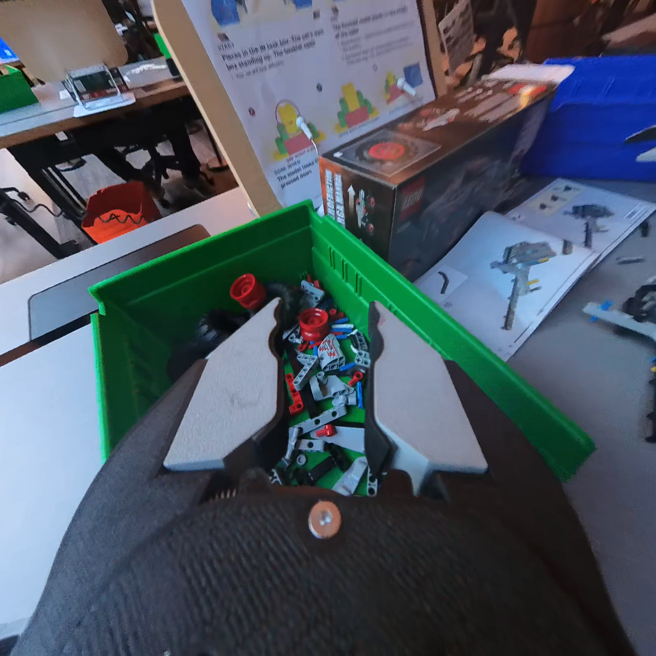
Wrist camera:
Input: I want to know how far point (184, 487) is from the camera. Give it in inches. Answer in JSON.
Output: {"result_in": 2.3}
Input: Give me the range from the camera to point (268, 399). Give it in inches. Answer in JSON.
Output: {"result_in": 3.1}
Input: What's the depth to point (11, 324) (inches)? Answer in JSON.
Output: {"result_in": 14.0}
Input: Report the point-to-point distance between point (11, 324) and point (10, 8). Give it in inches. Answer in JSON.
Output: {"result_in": 49.1}
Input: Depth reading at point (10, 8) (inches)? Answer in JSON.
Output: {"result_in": 33.7}
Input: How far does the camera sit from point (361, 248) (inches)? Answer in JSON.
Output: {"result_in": 9.0}
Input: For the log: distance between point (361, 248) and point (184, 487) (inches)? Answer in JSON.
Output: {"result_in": 8.1}
